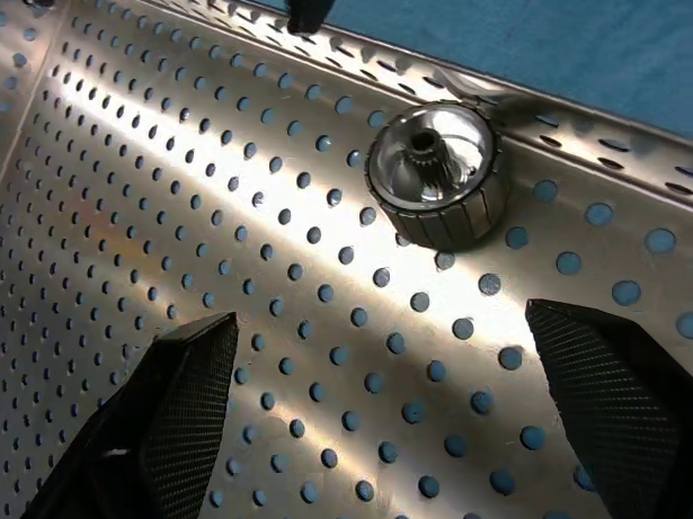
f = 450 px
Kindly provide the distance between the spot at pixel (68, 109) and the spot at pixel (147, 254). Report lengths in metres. Approximately 0.136m.
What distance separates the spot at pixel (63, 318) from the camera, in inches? Approximately 10.3in.
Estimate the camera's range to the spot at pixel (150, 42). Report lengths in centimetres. Approximately 25.6cm.
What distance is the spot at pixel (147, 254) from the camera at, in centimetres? Approximately 23.6cm.
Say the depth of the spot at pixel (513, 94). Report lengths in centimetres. Approximately 14.7cm.
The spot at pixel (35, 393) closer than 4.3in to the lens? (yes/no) No.
